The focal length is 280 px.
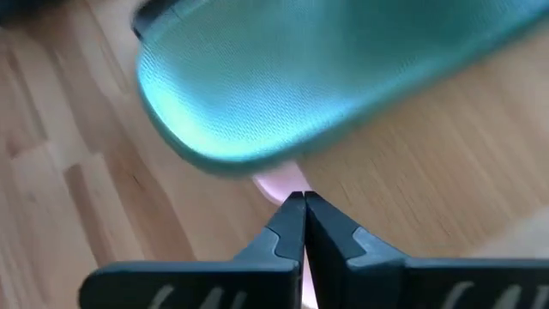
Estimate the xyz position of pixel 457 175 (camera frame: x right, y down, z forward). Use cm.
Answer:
(15.6, 1.8, 24.3)

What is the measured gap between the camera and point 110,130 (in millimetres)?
291

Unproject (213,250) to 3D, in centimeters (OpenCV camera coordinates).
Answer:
(-6.2, 8.9, 25.8)

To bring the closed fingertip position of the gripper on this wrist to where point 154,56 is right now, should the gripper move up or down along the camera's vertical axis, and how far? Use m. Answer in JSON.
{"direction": "up", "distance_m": 0.100}

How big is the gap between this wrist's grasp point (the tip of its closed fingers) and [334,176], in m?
0.142

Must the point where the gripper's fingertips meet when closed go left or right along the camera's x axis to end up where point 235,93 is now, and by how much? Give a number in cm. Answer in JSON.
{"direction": "left", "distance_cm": 4.6}

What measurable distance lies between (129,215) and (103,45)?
0.653ft

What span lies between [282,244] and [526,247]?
27.9 centimetres

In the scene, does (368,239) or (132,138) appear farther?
(132,138)

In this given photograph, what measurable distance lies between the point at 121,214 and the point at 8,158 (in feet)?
0.467

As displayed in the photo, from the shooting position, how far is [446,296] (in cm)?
3.6

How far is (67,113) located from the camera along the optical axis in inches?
11.71

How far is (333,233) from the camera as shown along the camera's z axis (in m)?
0.071

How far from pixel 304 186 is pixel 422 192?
0.101m

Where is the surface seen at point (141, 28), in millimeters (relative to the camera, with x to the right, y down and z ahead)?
(-145, -133, 290)

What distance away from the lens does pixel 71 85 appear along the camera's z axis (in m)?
0.305

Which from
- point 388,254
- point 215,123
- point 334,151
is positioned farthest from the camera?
point 334,151

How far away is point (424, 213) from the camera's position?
23.4cm

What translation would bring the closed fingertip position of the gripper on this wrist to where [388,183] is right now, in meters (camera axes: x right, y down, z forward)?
(0.083, 0.006, 0.132)

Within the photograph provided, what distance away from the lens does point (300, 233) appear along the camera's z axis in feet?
0.233

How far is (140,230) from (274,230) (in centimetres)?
24.1

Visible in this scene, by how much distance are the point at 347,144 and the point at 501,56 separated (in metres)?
0.184

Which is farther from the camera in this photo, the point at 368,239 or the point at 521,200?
the point at 521,200

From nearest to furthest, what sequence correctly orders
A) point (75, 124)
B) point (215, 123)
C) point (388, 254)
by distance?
1. point (388, 254)
2. point (215, 123)
3. point (75, 124)

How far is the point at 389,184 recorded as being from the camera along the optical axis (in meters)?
0.241

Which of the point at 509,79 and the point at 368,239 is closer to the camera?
the point at 368,239

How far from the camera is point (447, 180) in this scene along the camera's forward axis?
0.790 feet
